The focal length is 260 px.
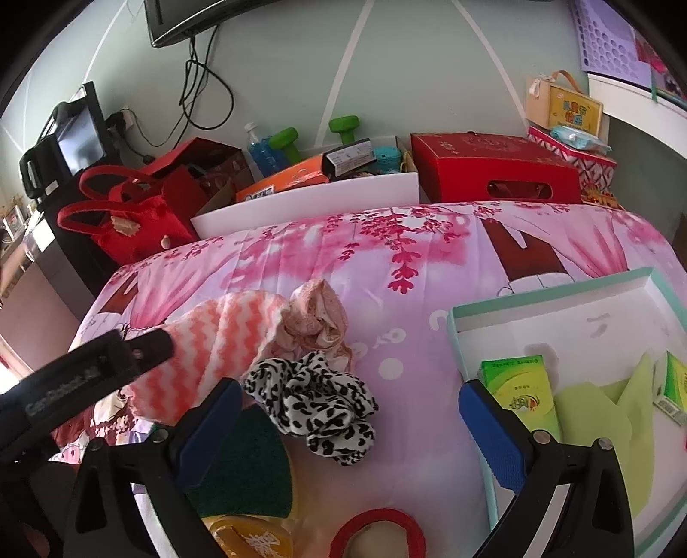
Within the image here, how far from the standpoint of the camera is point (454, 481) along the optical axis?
0.12 meters

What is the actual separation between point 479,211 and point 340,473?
1.128 ft

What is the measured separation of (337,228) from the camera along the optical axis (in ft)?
1.12

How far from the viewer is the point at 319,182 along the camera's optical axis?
374 mm

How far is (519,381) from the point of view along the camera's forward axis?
0.437 ft

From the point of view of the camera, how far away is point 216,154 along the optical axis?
21.23 inches

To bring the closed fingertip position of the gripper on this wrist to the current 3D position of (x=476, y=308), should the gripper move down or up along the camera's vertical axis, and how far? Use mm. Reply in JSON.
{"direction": "up", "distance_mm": 33}

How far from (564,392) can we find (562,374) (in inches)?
0.87

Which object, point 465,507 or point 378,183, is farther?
point 378,183

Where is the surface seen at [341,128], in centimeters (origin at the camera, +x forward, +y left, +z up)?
(51.3, 1.5, 40.2)

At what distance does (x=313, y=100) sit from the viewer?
50.7cm

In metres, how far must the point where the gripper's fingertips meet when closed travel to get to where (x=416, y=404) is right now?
0.07

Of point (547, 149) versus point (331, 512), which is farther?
point (547, 149)

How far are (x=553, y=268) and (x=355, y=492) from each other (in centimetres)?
28.1

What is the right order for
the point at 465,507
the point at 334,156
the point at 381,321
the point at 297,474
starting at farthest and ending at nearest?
the point at 334,156 → the point at 381,321 → the point at 297,474 → the point at 465,507

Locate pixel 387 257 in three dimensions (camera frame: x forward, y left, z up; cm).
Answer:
(27.9, -4.3, 5.0)

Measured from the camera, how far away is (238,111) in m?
0.51

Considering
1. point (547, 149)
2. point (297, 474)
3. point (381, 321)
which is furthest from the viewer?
point (547, 149)

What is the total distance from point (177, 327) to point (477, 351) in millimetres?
217

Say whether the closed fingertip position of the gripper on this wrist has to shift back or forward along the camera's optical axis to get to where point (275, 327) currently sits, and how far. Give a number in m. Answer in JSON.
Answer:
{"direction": "forward", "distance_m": 0.028}

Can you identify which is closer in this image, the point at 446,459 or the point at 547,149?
the point at 446,459

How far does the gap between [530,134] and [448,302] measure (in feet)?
2.14

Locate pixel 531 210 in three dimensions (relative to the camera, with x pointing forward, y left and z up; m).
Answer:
(0.296, -0.266, 0.134)

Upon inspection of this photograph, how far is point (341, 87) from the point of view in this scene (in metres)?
0.48

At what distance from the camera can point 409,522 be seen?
0.336ft

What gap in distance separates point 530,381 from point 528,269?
5.87 inches

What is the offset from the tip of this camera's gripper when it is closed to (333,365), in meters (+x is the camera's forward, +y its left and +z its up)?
(0.053, 0.011, -0.007)
